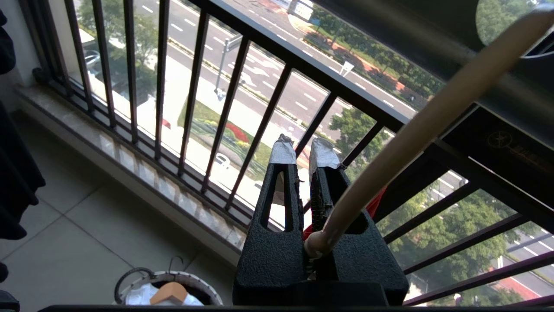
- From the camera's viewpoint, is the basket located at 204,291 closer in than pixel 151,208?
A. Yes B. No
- A
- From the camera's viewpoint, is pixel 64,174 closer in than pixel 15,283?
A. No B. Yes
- A
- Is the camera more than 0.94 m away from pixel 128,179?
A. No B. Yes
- B
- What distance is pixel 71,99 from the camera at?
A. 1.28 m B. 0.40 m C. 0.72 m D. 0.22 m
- A
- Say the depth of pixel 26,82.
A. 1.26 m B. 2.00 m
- A
